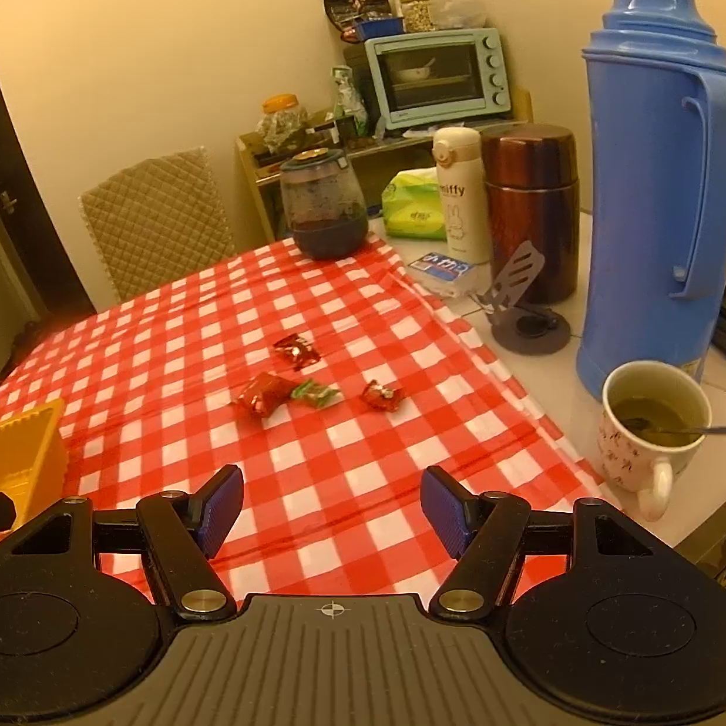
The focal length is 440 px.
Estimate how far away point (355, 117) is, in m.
1.21
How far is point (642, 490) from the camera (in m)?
0.24
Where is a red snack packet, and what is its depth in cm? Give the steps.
Location: (266, 393)
Opposite edges: (251, 381), (280, 405)
Size in pixels = √((280 - 251)² + (405 - 381)²) = 38 px
True size ≈ 3.7 cm
Distance = focal length · true size / size in pixels = 440 · 3.7 / 38 = 42.8 cm
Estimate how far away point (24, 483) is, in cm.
43.2
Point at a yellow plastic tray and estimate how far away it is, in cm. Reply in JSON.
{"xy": [17, 456], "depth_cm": 44.4}
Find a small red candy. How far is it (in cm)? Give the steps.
Location: (383, 398)
Opposite edges: (363, 392), (401, 400)
Size in pixels = √((401 - 363)² + (400 - 392)²) = 39 px
True size ≈ 3.5 cm
Distance = focal length · true size / size in pixels = 440 · 3.5 / 39 = 39.5 cm
